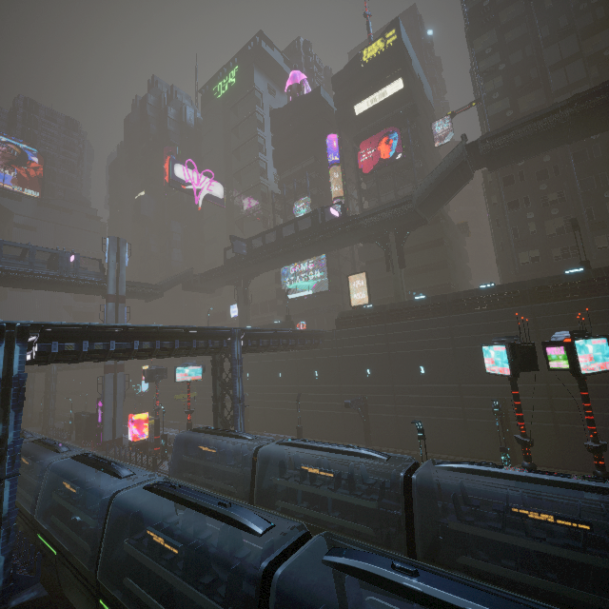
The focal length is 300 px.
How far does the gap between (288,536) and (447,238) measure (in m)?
38.0

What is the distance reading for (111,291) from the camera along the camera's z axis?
130ft

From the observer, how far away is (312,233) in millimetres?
37625

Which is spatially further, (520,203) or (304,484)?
(520,203)

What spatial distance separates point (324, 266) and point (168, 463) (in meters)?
33.3

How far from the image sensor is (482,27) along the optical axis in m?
36.6

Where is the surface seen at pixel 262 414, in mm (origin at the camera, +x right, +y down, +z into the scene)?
(-5606, 14550, 40312)

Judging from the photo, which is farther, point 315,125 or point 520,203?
point 315,125

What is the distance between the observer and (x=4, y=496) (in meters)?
13.5

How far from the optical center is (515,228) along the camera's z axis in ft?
108

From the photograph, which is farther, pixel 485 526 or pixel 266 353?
pixel 266 353

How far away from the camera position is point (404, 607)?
11.0 m

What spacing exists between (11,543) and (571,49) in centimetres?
5764

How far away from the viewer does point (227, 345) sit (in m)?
24.8

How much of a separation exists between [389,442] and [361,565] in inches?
1016

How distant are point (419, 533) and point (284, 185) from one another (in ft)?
174

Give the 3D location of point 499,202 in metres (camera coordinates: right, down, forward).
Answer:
(24.28, -12.77, 38.00)

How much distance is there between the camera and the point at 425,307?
28.9m

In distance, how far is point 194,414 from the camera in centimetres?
4834

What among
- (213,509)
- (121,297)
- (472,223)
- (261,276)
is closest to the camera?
(213,509)

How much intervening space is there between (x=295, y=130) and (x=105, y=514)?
197 ft

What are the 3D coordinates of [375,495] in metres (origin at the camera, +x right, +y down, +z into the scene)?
(2.95, 7.93, 12.66)

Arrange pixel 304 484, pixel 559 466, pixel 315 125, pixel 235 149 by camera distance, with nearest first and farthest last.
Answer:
pixel 304 484, pixel 559 466, pixel 315 125, pixel 235 149
